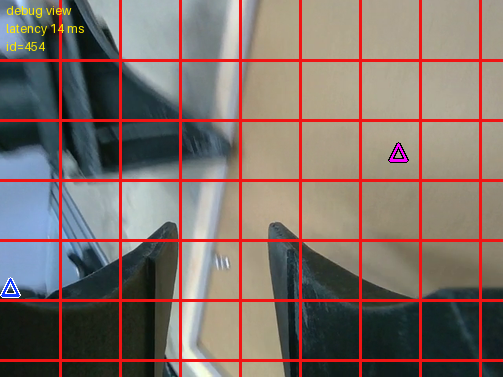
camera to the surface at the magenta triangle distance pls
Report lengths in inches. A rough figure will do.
6 inches
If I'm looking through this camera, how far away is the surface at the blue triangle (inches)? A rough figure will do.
25 inches
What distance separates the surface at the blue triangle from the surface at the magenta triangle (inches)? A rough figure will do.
30 inches
